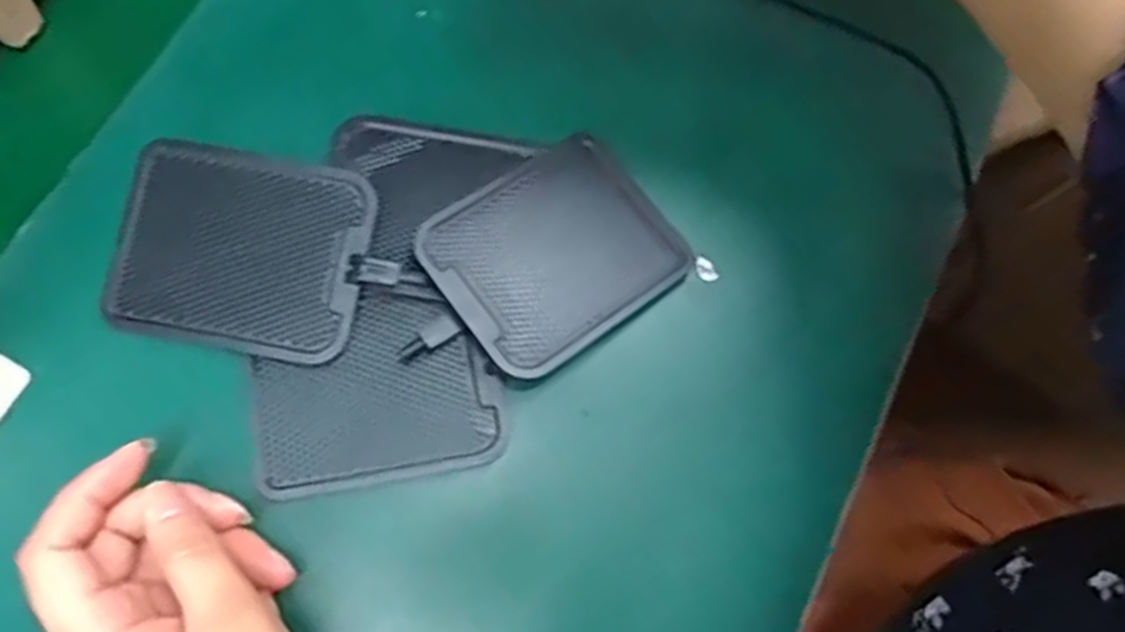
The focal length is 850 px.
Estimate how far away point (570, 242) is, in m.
0.353
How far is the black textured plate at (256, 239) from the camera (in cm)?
34.4
